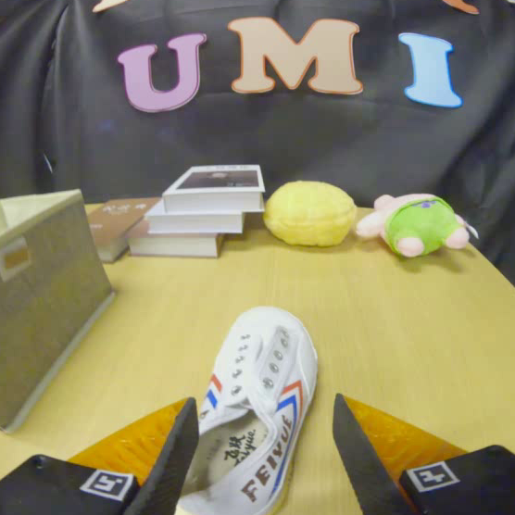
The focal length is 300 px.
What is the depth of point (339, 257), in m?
0.526
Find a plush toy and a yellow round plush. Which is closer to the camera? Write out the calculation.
Plush toy: at (417, 222), depth ~ 45.4 cm
Yellow round plush: at (309, 213), depth ~ 50.2 cm
Depths: 45.4 < 50.2
Closer: plush toy
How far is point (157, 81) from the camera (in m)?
0.749
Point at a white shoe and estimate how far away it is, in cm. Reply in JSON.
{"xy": [256, 403], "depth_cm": 20.2}
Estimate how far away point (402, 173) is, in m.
0.799
